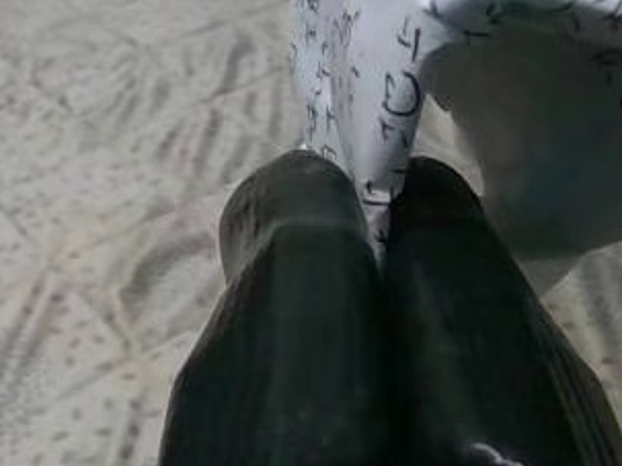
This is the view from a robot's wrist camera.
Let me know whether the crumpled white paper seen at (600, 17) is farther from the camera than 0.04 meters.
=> Yep
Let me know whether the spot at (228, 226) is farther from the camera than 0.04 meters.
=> Yep
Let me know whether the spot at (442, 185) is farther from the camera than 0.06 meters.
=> Yep
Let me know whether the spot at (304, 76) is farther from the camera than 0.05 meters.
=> Yep
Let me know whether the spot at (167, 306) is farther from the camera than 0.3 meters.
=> Yep
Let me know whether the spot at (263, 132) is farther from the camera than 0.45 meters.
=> Yep
